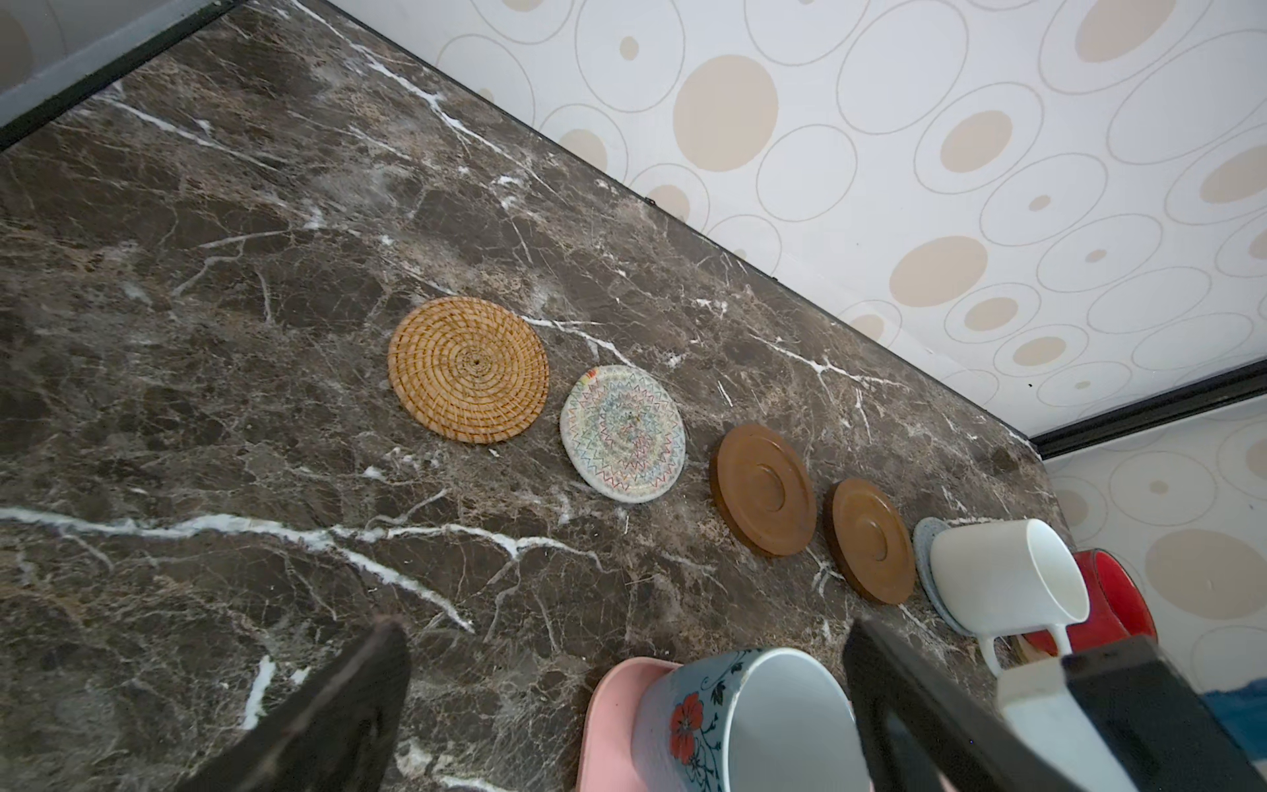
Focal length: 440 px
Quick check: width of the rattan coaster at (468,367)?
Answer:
0.104m
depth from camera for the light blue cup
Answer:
0.248m from the camera.
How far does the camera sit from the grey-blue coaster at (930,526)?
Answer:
0.482m or so.
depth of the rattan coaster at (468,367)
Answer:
0.303m.
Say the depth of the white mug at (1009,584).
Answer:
I'd say 0.385m.
